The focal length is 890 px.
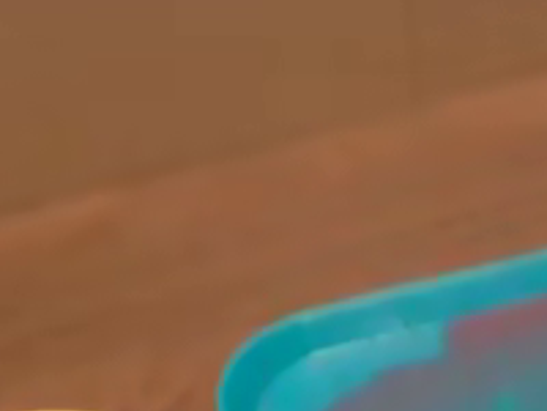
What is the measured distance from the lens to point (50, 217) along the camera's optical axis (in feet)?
1.925

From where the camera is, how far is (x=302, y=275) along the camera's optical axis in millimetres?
452

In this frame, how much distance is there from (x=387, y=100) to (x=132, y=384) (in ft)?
1.018

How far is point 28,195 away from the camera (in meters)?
0.622

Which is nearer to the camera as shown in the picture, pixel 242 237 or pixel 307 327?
pixel 307 327

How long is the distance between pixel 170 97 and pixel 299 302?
22.9cm

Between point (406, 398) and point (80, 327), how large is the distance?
0.188 meters

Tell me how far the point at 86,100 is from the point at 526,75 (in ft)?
0.978

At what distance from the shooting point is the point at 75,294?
0.489 m

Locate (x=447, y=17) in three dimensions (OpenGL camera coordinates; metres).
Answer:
(0.117, 0.126, -0.612)

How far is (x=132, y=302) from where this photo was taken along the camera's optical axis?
0.468 m

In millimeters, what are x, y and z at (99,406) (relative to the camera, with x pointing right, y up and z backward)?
(-78, -91, -394)

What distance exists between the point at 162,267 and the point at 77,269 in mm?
56

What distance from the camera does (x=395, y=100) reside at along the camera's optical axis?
2.062 feet

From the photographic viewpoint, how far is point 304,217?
506 millimetres

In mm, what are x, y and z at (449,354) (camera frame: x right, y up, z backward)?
(73, -62, -366)

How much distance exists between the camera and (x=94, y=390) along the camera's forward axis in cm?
40.5

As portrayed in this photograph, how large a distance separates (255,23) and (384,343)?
285 mm

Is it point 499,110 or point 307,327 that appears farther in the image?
point 499,110

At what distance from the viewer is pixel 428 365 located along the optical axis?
0.364m
